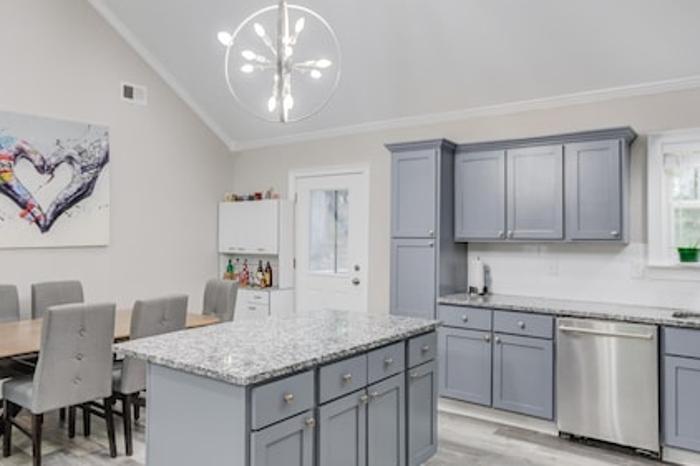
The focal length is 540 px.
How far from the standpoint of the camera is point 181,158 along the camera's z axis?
19.5 ft

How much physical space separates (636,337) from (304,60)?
135 inches

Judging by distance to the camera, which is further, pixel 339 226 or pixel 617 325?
pixel 339 226

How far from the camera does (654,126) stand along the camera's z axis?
3.94 metres

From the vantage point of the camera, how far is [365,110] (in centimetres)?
524

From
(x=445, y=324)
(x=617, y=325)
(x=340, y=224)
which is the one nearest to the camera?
(x=617, y=325)

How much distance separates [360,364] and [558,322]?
1.83m

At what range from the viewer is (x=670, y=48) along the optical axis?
3.61 metres

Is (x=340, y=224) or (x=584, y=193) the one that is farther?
(x=340, y=224)

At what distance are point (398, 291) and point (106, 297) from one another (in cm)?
287

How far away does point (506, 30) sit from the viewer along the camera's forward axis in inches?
155

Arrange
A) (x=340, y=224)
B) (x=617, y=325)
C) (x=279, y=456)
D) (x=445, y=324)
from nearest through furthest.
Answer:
1. (x=279, y=456)
2. (x=617, y=325)
3. (x=445, y=324)
4. (x=340, y=224)

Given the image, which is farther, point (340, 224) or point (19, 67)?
point (340, 224)

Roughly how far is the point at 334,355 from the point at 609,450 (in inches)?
93.1

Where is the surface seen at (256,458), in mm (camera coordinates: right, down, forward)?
(-340, 817, 1973)

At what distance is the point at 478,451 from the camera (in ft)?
11.6

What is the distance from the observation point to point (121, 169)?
5.36 meters

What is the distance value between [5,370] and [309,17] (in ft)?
11.8

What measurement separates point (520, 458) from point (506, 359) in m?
0.72

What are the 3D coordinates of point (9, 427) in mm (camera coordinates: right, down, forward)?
(-2109, 1199, 3357)

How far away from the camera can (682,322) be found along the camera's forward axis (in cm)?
330

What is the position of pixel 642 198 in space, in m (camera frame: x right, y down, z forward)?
(2.15, -0.26, 3.98)

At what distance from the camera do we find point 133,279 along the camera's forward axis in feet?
18.0
